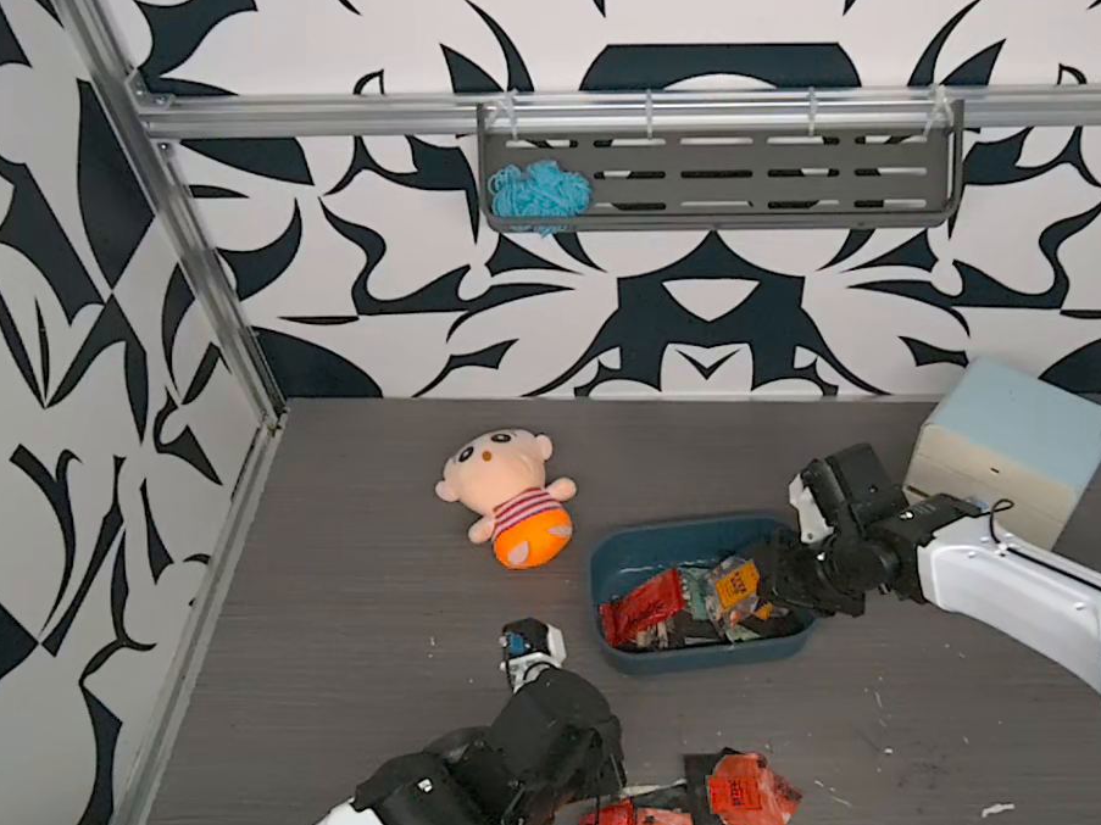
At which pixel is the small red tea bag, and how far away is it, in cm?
(639, 618), 98.4 cm
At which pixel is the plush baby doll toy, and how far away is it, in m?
(500, 473), 1.047 m
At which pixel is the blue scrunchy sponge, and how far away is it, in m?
(539, 191), 0.920 m
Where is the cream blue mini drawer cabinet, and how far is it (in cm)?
(1035, 445), 100.7 cm
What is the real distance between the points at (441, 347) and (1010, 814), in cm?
85.5
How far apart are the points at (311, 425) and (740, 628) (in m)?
0.650
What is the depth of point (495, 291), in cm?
114.1
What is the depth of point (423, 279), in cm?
112.6
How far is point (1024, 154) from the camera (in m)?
1.001
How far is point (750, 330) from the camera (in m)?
1.164
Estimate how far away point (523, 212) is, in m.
0.917
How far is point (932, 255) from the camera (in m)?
1.105
